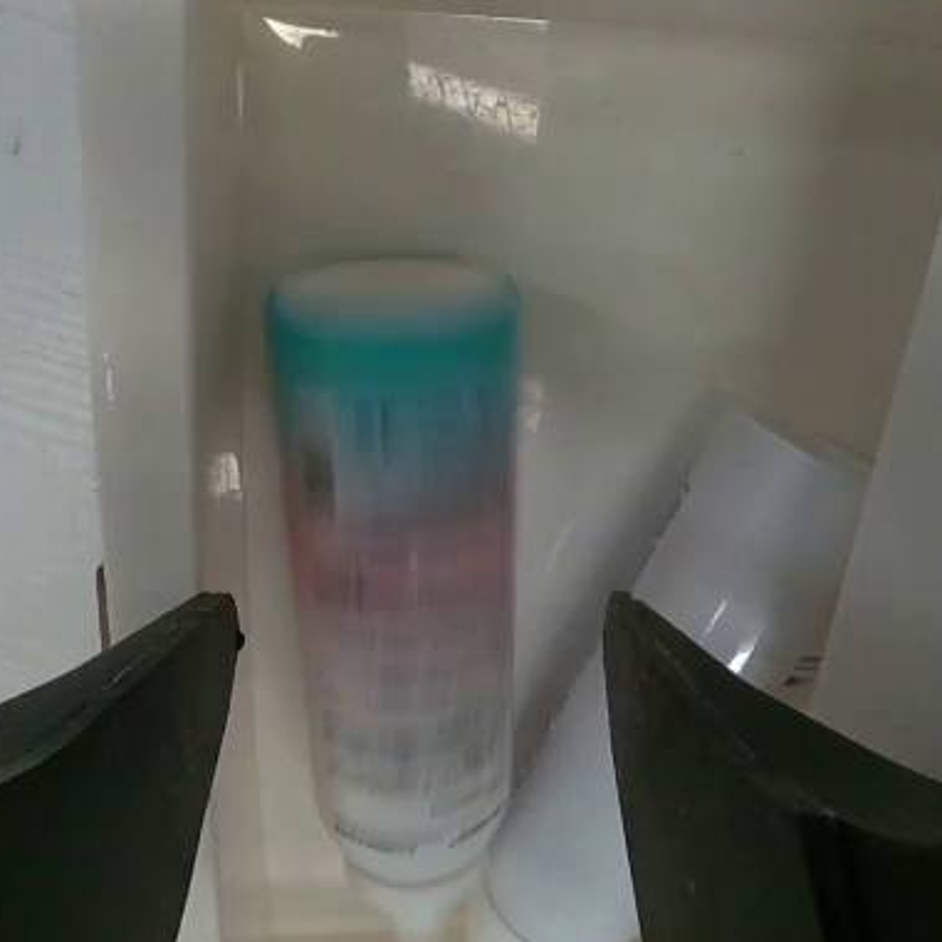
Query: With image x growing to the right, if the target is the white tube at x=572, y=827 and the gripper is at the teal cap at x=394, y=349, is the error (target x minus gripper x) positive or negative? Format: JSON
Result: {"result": "positive"}
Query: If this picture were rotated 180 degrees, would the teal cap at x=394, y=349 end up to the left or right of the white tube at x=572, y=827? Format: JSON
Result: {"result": "right"}
